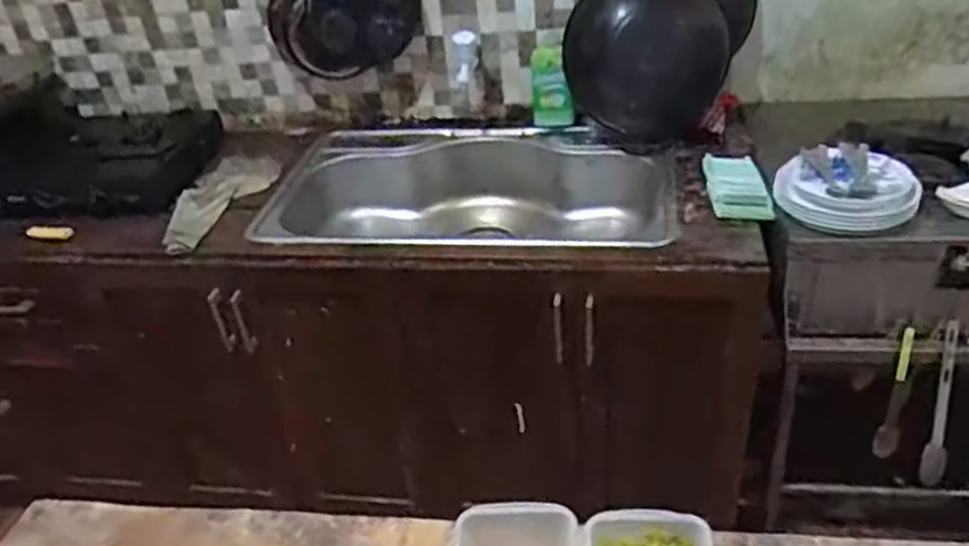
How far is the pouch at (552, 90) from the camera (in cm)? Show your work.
Endpoints: (545, 44), (555, 126)
Real size ≈ 18.5 cm
Apparent size = √((555 - 545)² + (126 - 44)²) = 83 px
Focal length ≈ 780 px
Depth = focal length · real size / apparent size = 780 · 18.5 / 83 = 173.9 cm
